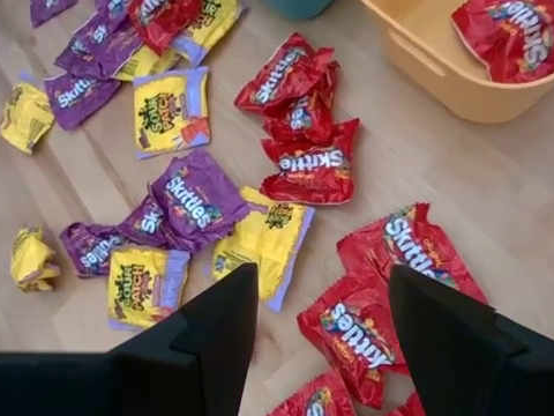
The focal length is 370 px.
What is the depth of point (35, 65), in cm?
44.5
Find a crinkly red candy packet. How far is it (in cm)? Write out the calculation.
Location: (346, 325)
Edges: (328, 290), (394, 371)
Apparent size = sqrt((394 - 328)^2 + (371 - 290)^2) = 104 px
Physical size: about 6.6 cm
Depth = focal length * physical size / apparent size = 370 * 6.6 / 104 = 23.5 cm
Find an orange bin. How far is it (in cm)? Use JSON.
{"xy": [425, 50], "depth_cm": 20.5}
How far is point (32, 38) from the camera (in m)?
0.46
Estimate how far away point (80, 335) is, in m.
0.34
